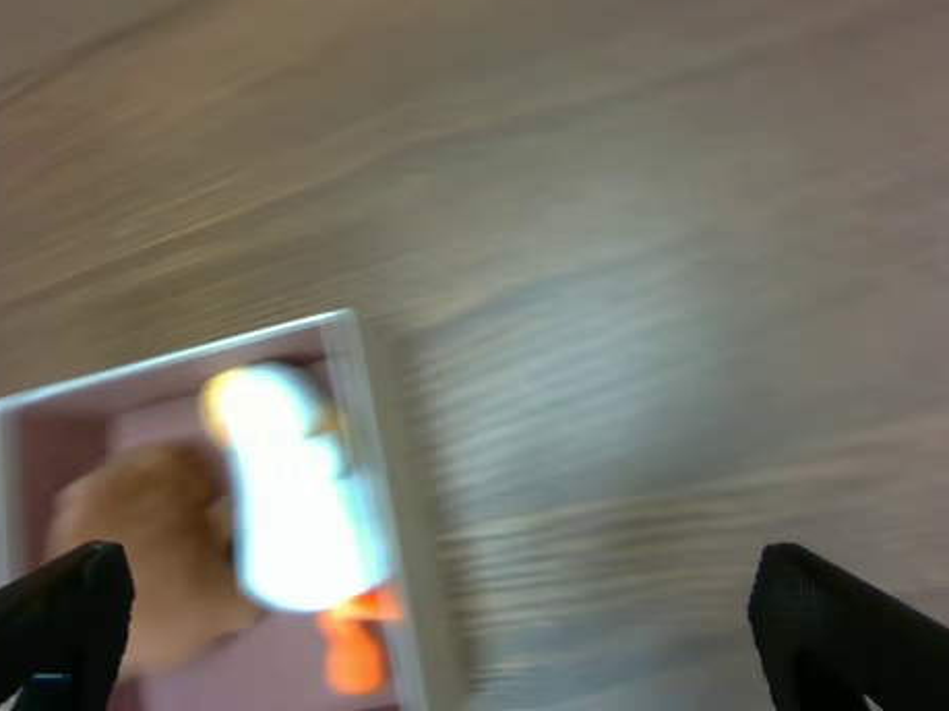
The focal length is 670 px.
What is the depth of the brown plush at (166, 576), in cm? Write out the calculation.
Physical size ≈ 9.9 cm
Edges: (105, 466), (204, 645)
Size in pixels = √((204 − 105)² + (645 − 466)²) = 205 px
Distance = focal length × physical size ÷ size in pixels = 670 × 9.9 ÷ 205 = 32.4 cm
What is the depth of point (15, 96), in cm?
47.7
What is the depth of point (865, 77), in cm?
34.3
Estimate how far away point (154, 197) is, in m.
0.43
